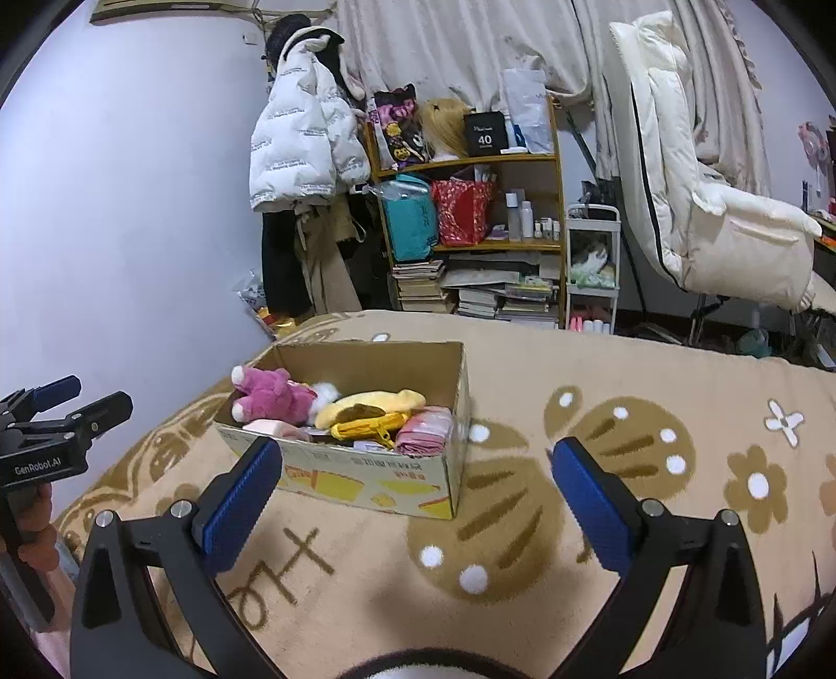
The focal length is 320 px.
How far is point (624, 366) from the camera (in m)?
0.421
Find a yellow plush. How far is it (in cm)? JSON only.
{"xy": [366, 405], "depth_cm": 30.0}
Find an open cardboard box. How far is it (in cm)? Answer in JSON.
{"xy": [366, 481], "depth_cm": 25.9}
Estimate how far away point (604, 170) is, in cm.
92.4
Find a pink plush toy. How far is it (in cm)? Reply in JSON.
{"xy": [272, 400], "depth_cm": 32.4}
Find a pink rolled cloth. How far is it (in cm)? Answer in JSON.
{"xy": [426, 431], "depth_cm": 27.5}
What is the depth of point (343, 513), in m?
0.298
